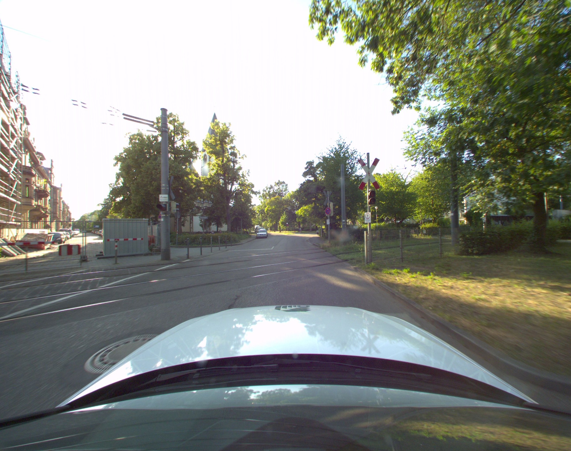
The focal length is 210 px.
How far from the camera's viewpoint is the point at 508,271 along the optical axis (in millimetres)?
6045

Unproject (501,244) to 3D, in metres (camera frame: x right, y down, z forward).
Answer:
(10.58, 1.01, 10.69)

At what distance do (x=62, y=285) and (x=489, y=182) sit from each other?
521 inches

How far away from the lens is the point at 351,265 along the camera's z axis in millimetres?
7874

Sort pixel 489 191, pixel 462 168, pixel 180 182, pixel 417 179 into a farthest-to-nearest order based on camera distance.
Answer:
pixel 417 179
pixel 180 182
pixel 462 168
pixel 489 191

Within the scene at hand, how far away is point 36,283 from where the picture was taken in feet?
20.1

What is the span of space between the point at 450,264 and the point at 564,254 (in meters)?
5.41

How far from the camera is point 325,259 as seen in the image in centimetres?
966

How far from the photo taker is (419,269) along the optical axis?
21.8 feet

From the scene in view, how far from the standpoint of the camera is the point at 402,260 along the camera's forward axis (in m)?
8.55

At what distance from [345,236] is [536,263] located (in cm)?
1525

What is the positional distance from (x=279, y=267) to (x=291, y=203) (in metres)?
69.3

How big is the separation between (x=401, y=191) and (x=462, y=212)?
605 inches

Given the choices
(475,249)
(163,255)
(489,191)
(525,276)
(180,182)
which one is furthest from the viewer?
(180,182)

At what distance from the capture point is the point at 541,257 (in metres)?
8.00

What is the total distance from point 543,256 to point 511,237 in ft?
12.6

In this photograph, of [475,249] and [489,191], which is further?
[475,249]

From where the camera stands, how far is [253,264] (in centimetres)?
883

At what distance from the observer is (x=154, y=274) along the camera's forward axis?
22.9 ft

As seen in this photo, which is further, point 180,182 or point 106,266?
point 180,182

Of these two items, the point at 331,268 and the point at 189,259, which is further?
the point at 189,259

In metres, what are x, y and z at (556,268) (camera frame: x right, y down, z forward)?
(7.86, 1.28, 6.28)

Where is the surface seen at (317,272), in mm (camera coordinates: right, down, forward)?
(926, 1567, 7107)
